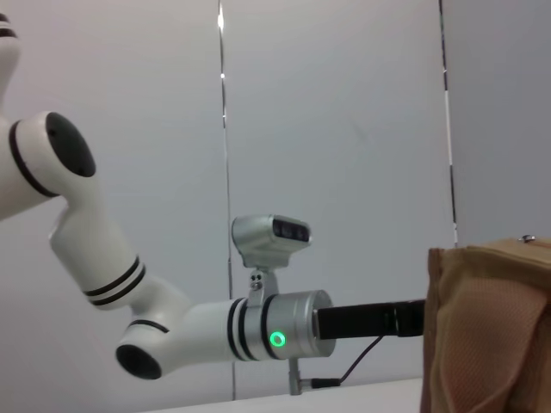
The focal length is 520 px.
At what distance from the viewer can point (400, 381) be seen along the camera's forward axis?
0.890 meters

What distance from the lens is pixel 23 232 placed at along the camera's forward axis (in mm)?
798

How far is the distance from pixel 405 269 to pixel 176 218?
1.343 feet

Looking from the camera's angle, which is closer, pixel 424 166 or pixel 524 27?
pixel 524 27

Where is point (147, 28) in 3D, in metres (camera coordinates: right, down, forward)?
(-0.220, -0.295, 0.867)

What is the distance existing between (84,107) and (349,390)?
620 millimetres

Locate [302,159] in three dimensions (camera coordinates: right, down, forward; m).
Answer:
(0.037, -0.083, 0.904)

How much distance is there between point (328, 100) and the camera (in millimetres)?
927

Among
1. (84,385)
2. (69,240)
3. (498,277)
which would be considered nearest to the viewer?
(498,277)

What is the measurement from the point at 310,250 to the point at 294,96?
0.271m

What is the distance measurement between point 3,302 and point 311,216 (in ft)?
1.622

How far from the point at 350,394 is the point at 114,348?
1.239 feet

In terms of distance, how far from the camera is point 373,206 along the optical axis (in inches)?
36.36

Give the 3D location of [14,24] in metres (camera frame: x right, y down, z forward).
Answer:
(-0.416, -0.285, 0.818)

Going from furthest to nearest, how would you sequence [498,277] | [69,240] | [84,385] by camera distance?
1. [84,385]
2. [69,240]
3. [498,277]

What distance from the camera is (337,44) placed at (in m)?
0.943

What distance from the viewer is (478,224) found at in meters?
0.906

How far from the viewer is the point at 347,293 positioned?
89.6 centimetres

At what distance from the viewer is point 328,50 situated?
93.8 centimetres

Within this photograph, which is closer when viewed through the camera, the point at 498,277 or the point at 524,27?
the point at 498,277

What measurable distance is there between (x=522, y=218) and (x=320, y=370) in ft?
1.319

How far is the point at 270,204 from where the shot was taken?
2.896 ft
